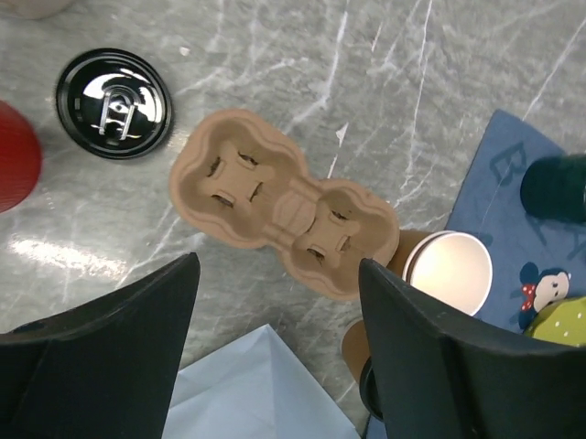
**Question:** Along the tool's pointing axis, how far past the tip is the loose black lid seen at x=114, y=102? Give it in cm.
**Answer:** 19.2 centimeters.

**Question:** Left/right offset of the loose black lid seen at x=114, y=102 with respect to the end effector? Give it in cm.
**Answer:** Left: 15.0 centimeters.

**Question:** Report the distance the cup carrier seen at x=285, y=206 lies ahead of the fingertips along the gripper's heading. Give it in cm.
**Answer:** 12.9 centimeters.

